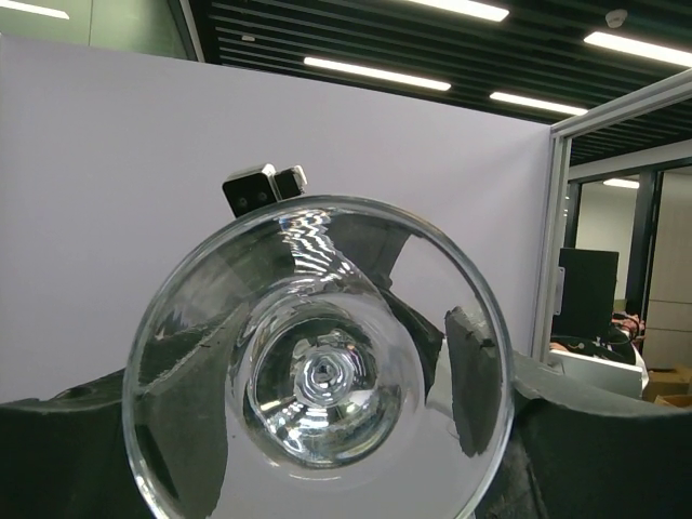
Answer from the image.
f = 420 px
closer to camera: pixel 477,91 or pixel 176,234? Answer in a sentence.
Answer:
Pixel 477,91 and pixel 176,234 differ in depth, and the closer of them is pixel 176,234.
closer to camera: pixel 342,42 or pixel 56,315? Answer in a sentence.
Answer:
Pixel 342,42 and pixel 56,315 differ in depth, and the closer of them is pixel 56,315.
closer to camera: pixel 674,41 or pixel 34,173? Answer in a sentence.
Answer:
Pixel 674,41 and pixel 34,173 differ in depth, and the closer of them is pixel 34,173.
what is distance between pixel 477,91 and pixel 34,173
Give it in feet. Answer in a sentence.
Answer:
As the crow flies, pixel 477,91 to pixel 34,173 is 10.6 ft.
In the actual world, pixel 56,315 is how far from pixel 674,41 in feet? Answer in a sentence.
Answer:
The real-world distance between pixel 56,315 and pixel 674,41 is approximately 10.9 ft.
From the viewpoint of this shot, is pixel 391,26 under 4 ft away? (Y/N)
Answer:
N
Say how far pixel 342,42 is from pixel 176,234. Give it in feet. Answer in a sentence.
Answer:
Measured point to point, pixel 342,42 and pixel 176,234 are 7.9 ft apart.
